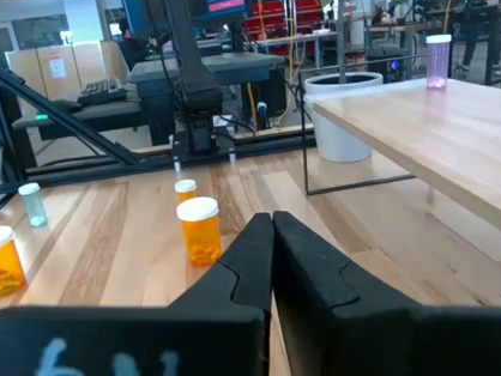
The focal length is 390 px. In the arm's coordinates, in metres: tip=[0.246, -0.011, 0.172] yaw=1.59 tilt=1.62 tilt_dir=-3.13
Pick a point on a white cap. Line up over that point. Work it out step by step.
White cap: at (199, 208)
Spot straight below the gripper: below the picture
Offset right in the picture ~ -0.064 m
Offset up in the picture ~ 0.290 m
Picture right, in the arm's axes = (cos(yaw), sin(yaw)) = (cos(1.59), sin(1.59)) = (-0.019, 1.000)
Picture up, in the arm's axes = (-sin(yaw), cos(yaw)) = (-1.000, -0.019)
Move = offset right * picture right + offset up * picture up = -0.064 * (-0.019, 1.000) + 0.290 * (-1.000, -0.019) = (-0.289, -0.070) m
Target = tip + move = (0.246, -0.011) + (-0.289, -0.070) = (-0.043, -0.081) m
Length of the move = sqrt((-0.289)**2 + (-0.070)**2) = 0.297 m
Lined up before moving (within 0.02 m)? 0.297 >= 0.02, so no
